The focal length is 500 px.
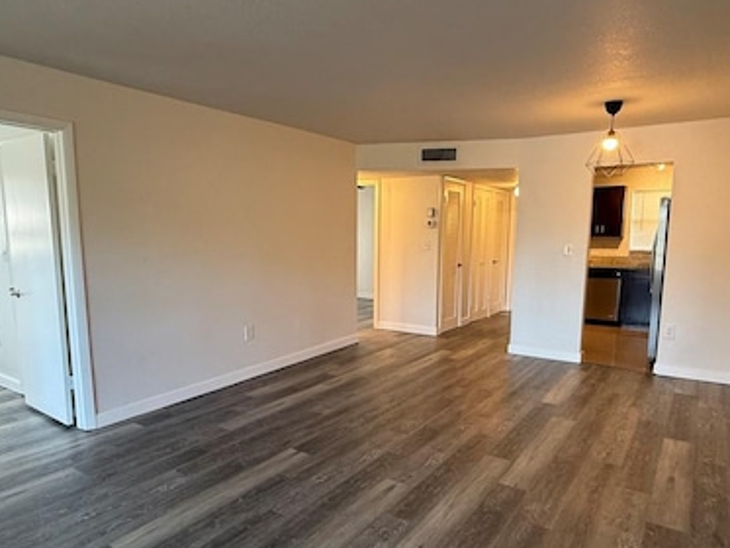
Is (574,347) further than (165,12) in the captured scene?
Yes

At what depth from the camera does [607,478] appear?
9.26 ft

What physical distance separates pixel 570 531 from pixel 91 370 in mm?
3179

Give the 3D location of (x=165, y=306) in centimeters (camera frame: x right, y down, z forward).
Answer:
(-160, 27, 400)

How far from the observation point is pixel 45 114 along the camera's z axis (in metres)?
3.23

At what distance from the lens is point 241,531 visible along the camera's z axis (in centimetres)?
233

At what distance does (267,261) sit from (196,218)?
93 centimetres

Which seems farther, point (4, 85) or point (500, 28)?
point (4, 85)

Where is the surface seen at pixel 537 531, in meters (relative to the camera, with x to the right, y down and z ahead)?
(0.82, 1.23, 2.33)

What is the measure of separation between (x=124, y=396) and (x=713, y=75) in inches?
179

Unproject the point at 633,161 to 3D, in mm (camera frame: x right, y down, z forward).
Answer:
(2555, -1055, 4898)

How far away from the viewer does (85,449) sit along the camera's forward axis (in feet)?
10.5

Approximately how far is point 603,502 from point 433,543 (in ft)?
3.25

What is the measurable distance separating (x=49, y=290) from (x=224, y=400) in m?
1.54

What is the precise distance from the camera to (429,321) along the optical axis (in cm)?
685

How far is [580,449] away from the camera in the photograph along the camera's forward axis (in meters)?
3.20

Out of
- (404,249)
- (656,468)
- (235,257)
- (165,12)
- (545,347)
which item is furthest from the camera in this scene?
(404,249)

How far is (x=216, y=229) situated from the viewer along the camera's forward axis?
14.4 ft

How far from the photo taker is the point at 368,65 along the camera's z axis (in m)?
3.11

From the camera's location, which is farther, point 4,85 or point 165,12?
point 4,85

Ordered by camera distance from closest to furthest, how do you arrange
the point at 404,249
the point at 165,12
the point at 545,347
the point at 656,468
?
the point at 165,12 → the point at 656,468 → the point at 545,347 → the point at 404,249

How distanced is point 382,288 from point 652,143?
372 cm

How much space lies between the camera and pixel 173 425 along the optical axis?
3.60 metres
